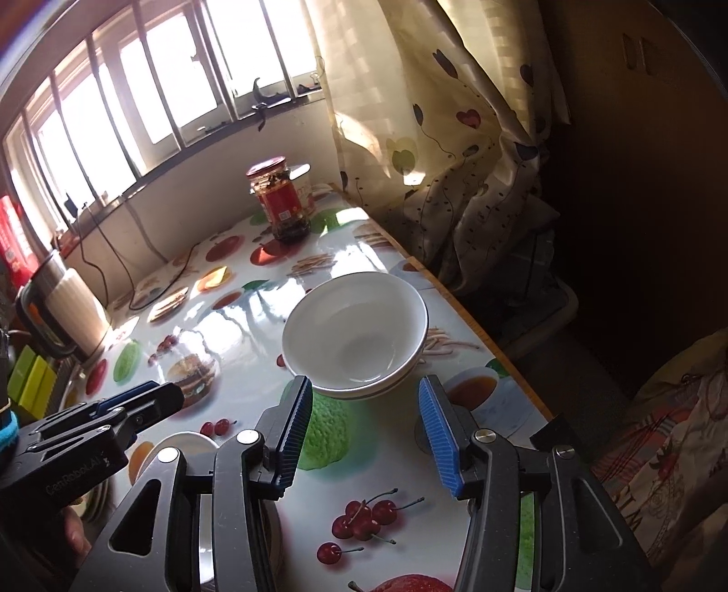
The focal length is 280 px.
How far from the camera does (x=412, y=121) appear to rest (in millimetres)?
396

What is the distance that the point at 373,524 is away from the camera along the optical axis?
0.150m

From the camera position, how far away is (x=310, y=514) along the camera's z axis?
0.163 metres

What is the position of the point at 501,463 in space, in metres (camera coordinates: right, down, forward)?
(0.038, 0.042, 0.061)

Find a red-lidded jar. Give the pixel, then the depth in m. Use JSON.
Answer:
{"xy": [285, 200], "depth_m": 0.387}

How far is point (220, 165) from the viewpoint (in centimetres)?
51.7

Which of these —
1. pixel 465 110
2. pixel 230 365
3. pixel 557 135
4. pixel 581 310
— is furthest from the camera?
pixel 581 310

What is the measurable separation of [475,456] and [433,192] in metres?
0.490

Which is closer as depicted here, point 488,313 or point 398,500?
point 398,500

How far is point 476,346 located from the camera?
228mm

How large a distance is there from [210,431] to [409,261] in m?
0.291

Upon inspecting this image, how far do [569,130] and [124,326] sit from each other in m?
1.181

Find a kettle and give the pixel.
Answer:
(68, 300)

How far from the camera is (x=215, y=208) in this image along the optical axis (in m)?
0.572

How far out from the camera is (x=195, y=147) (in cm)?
47.0

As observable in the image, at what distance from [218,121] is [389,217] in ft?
1.560

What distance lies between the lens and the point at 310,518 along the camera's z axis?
0.160 meters

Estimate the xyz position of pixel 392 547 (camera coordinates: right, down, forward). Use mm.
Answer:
(19, 158, 135)

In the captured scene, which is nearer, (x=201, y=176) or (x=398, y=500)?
(x=398, y=500)
